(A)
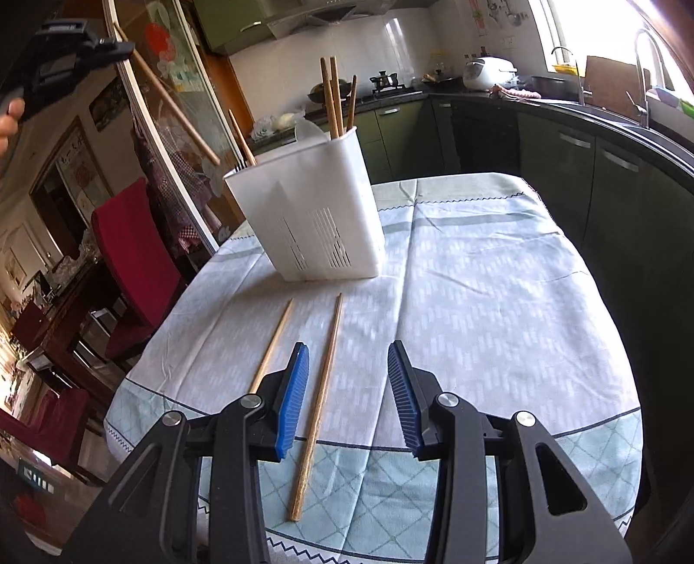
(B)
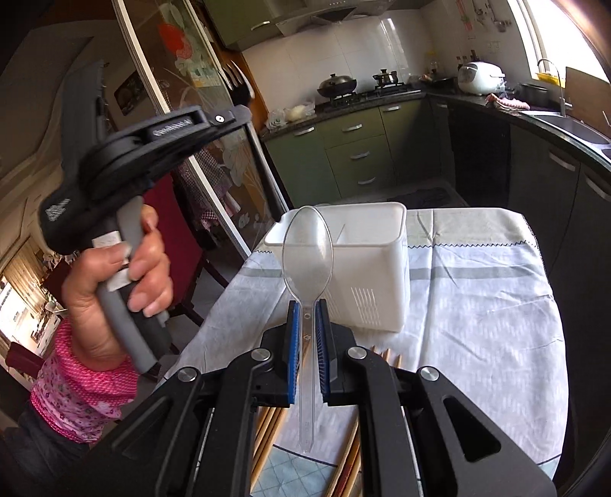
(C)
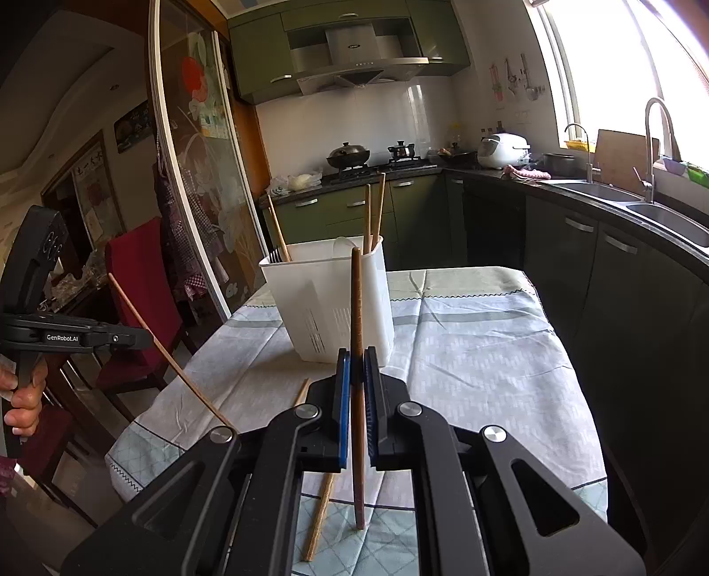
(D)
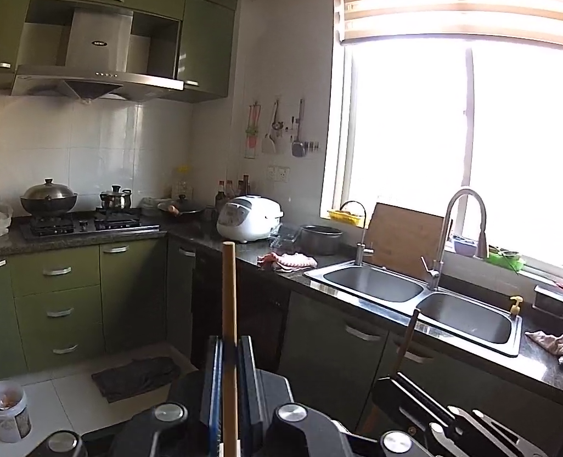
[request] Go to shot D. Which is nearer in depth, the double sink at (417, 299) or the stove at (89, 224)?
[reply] The double sink
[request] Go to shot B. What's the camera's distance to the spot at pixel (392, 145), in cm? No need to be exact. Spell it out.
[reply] One hundred fifty-three centimetres
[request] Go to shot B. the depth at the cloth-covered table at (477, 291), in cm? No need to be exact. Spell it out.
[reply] Twenty-six centimetres
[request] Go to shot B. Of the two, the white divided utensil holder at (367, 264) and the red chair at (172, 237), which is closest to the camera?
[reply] The white divided utensil holder
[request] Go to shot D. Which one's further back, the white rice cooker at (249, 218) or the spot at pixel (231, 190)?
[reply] The spot at pixel (231, 190)
